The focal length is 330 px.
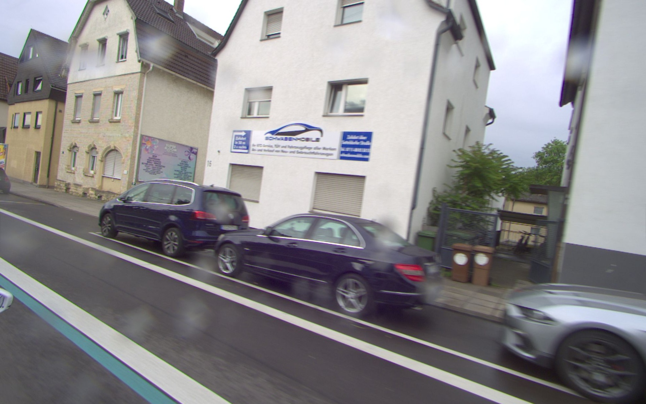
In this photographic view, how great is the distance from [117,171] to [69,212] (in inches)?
226

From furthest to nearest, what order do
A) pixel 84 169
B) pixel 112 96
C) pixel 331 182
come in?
pixel 84 169 > pixel 112 96 > pixel 331 182

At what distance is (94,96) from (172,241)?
64.0 ft

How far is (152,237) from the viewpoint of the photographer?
316 inches

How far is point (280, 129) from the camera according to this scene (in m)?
12.3

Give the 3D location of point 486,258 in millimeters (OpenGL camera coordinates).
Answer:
(3961, -1122, -8106)

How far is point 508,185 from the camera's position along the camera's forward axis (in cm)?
1494

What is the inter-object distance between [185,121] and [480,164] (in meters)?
17.4

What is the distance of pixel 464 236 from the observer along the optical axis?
943 cm

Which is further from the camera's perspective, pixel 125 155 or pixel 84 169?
pixel 84 169

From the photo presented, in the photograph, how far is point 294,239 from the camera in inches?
223

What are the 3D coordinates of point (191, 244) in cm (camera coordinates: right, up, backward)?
(-293, -72, -735)

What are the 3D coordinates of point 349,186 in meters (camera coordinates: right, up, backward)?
(0.82, 0.75, -10.74)

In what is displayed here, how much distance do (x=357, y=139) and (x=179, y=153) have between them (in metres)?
14.4

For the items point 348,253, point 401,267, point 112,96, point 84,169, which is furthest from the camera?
point 84,169

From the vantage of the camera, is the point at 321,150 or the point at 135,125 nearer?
the point at 321,150

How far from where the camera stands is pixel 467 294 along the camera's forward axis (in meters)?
7.11

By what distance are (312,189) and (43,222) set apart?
8717 mm

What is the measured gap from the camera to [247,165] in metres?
13.2

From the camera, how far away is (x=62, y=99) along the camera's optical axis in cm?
2553

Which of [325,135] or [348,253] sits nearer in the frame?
[348,253]

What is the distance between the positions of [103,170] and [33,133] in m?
12.7

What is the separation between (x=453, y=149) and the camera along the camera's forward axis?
12.5 m
